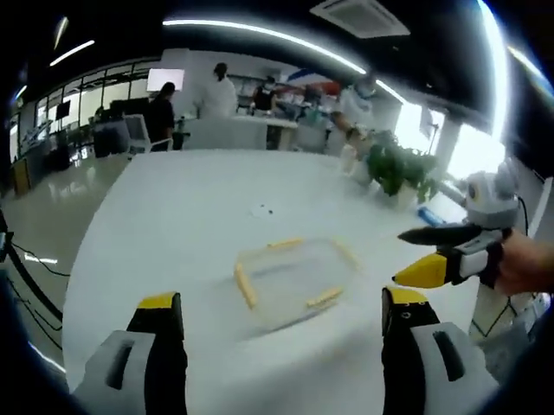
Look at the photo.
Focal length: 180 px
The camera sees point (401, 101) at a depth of 164.4in.
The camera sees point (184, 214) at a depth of 15.7in.
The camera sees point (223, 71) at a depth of 64.9in.
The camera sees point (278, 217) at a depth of 18.3in.
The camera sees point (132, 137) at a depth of 55.2in.
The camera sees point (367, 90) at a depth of 49.3in.
